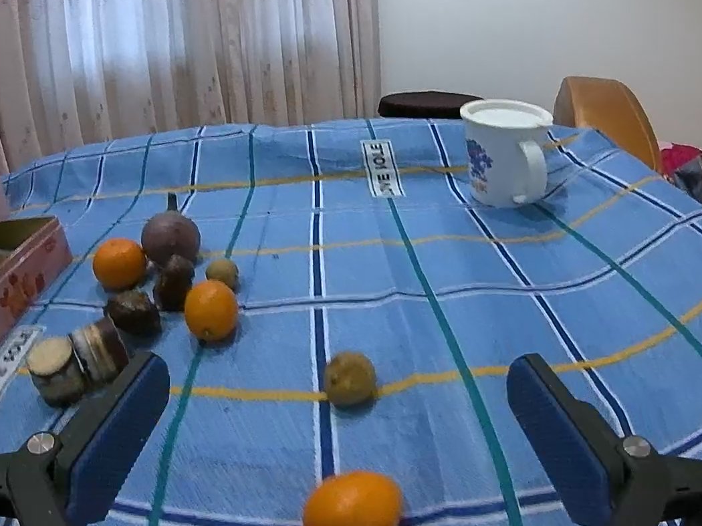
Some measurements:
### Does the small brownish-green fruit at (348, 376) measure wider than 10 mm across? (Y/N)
Y.

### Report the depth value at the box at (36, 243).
Roughly 29.8 cm.

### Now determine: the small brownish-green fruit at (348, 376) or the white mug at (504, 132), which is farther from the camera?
The white mug.

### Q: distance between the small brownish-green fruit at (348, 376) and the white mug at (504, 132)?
Roughly 28.3 cm.

